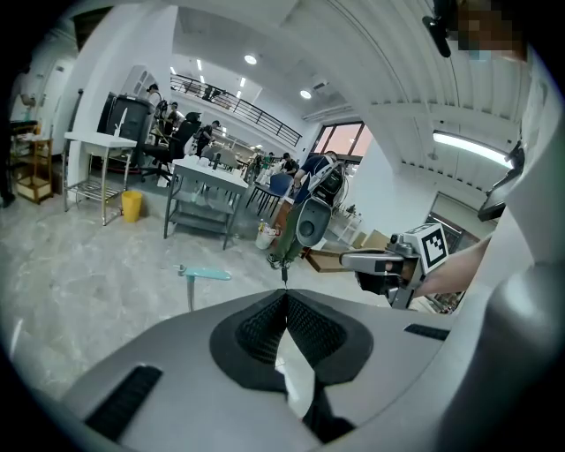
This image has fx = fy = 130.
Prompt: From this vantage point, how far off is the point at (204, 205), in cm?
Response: 124.8cm

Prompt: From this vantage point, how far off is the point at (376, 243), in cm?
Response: 321.3cm

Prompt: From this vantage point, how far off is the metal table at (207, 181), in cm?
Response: 108.2cm

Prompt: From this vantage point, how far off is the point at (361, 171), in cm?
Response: 388.2cm

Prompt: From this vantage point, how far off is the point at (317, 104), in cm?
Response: 511.0cm

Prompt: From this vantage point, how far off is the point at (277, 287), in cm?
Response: 134.7cm

